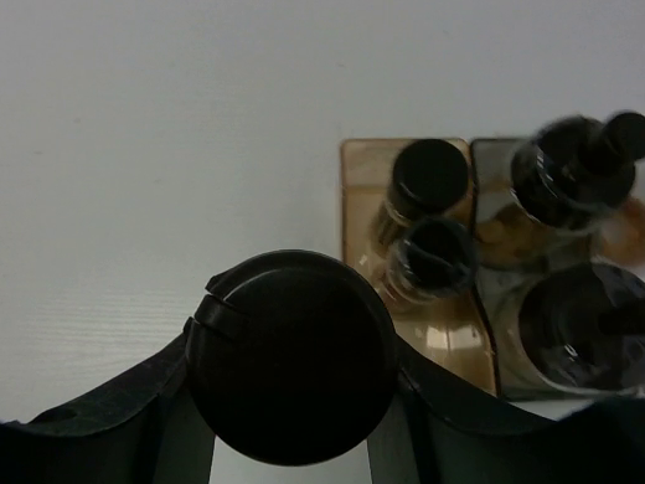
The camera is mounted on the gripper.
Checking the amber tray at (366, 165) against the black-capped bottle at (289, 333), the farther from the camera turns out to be the amber tray.
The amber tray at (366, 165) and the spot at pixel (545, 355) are 160 millimetres apart.
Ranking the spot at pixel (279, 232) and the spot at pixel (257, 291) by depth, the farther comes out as the spot at pixel (279, 232).
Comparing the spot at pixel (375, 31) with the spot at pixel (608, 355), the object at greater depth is the spot at pixel (375, 31).
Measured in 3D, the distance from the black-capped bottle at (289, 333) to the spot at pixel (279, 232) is 255 millimetres.
